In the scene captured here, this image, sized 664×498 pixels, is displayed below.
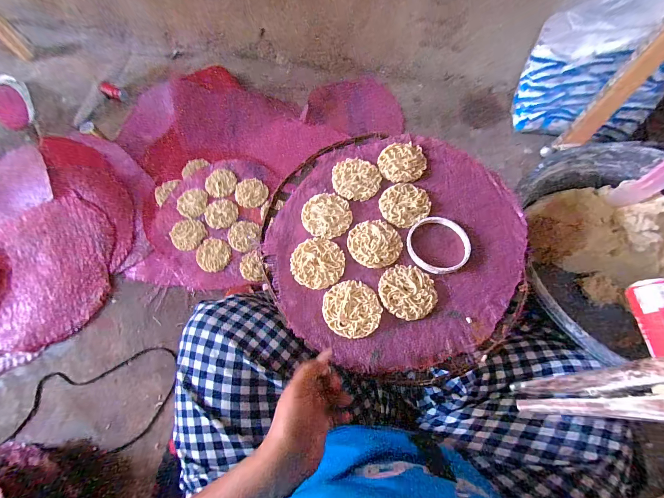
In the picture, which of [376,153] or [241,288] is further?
[241,288]

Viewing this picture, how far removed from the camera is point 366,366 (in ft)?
1.201

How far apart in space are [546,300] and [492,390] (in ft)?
0.496

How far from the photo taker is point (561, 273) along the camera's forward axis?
60.9 cm

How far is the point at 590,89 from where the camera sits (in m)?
0.657

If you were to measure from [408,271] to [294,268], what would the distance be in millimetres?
162

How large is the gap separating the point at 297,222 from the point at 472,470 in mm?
388

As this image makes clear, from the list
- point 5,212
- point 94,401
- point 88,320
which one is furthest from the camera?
point 5,212

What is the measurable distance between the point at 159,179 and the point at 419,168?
2.088ft

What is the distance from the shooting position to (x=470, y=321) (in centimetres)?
38.6

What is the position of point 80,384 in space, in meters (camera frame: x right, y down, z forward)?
(-0.499, 0.270, 0.586)

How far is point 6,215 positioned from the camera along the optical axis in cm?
70.6

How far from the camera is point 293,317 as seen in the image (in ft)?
1.297

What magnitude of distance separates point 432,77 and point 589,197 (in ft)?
1.695

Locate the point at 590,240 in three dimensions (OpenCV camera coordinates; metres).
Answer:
(0.504, -0.017, 0.576)

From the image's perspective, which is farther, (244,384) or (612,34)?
(612,34)

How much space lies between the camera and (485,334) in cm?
38.1

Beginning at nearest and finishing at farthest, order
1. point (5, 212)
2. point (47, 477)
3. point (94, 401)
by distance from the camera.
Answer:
point (47, 477) → point (94, 401) → point (5, 212)

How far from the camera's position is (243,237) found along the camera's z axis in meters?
0.675

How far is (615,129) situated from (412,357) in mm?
779

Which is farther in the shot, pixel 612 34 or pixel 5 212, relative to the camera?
pixel 5 212

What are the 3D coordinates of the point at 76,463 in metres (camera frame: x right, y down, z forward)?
(-0.434, 0.363, 0.500)

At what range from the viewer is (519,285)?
0.403 m
